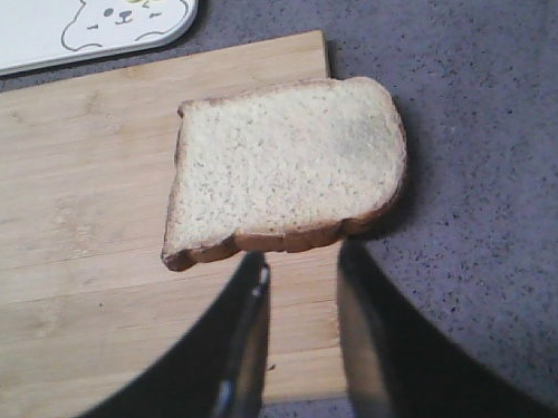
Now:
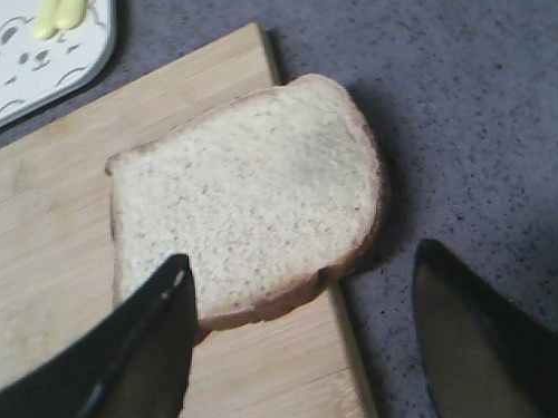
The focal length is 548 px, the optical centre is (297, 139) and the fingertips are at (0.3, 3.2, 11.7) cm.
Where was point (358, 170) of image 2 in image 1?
[388, 155]
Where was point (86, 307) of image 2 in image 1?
[136, 212]
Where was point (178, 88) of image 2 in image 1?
[245, 65]
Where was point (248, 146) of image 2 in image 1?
[302, 119]
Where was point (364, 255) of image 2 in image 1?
[379, 218]
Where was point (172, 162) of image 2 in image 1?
[236, 116]
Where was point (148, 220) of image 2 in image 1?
[209, 155]
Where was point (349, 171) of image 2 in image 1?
[381, 154]
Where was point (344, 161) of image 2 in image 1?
[378, 146]
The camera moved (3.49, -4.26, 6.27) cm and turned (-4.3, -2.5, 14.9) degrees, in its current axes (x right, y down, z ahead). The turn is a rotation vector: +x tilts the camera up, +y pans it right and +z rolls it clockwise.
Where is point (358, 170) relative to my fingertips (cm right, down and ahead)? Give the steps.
In image 1: (388, 155)
Lens distortion: small
Without the rotation = (388, 155) rotated by (4.3, 2.5, -14.9) degrees = (408, 87)
Shift in y = 87 - 170 = -83 px
Pixels from centre = 87 - 139 = -52 px
Depth = (focal length * move down - pixels from centre * move ahead) / shift = (548 * (-4.26) - (-52) * 6.27) / (-83) = (-2334.48 - (-326.04)) / (-83) = -2008.44 / (-83) = 24.2 cm
Right of the camera = (x - centre x) * depth / focal length = (358 - 297) * 24.2 / 548 = 2.7 cm
Down from the camera = (y - centre y) * depth / focal length = (170 - 139) * 24.2 / 548 = 1.4 cm
Offset = (right, down, depth) - fingertips = (2.7, 1.4, 24.2) - (0.3, 3.2, 11.7) = (2.4, -1.8, 12.5) cm
Between the fingers? no
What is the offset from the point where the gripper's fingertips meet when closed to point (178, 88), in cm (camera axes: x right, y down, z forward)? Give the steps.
In image 1: (245, 65)
Lens distortion: small
Without the rotation = (245, 65) rotated by (4.3, 2.5, -14.9) degrees = (246, 36)
Shift in x = 246 - 178 = 68 px
Pixels from centre = 246 - 297 = -51 px
Depth = (focal length * move right - pixels from centre * move ahead) / shift = (548 * 3.49 - (-51) * 6.27) / 68 = (1912.52 - (-319.77)) / 68 = 2232.29 / 68 = 32.8 cm
Right of the camera = (x - centre x) * depth / focal length = (178 - 297) * 32.8 / 548 = -7.1 cm
Down from the camera = (y - centre y) * depth / focal length = (88 - 139) * 32.8 / 548 = -3.1 cm
Offset = (right, down, depth) - fingertips = (-7.1, -3.1, 32.8) - (0.3, 3.2, 11.7) = (-7.4, -6.3, 21.1) cm
Between the fingers? no
